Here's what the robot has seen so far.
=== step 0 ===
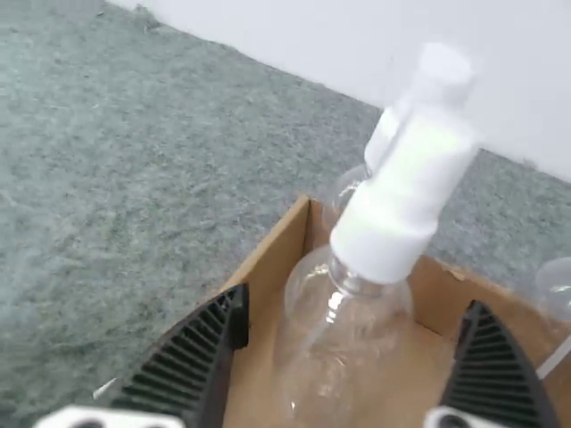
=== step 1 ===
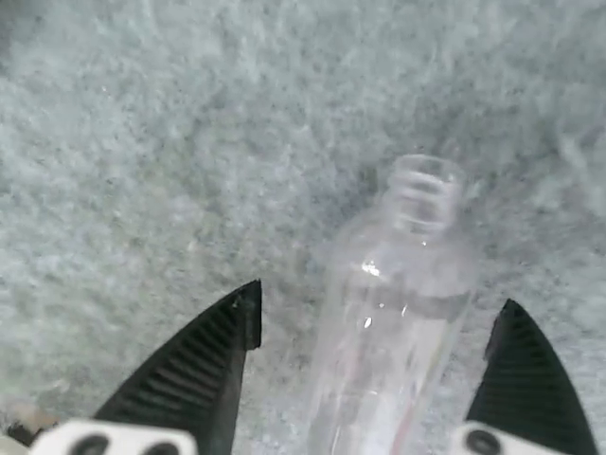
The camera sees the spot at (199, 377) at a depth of 3.7 in.
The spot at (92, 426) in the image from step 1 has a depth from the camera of 2.9 in.
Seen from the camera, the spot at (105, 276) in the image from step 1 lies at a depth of 6.6 in.
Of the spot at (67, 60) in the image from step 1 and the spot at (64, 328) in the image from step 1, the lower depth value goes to the spot at (67, 60) in the image from step 1.
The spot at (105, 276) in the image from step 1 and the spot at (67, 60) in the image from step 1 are 3.2 in apart.
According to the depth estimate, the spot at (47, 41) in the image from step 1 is 5.0 in from the camera.
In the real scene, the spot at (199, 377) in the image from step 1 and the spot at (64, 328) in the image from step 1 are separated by 4.8 in, point to point.
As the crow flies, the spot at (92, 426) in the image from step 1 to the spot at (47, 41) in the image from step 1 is 4.4 in.
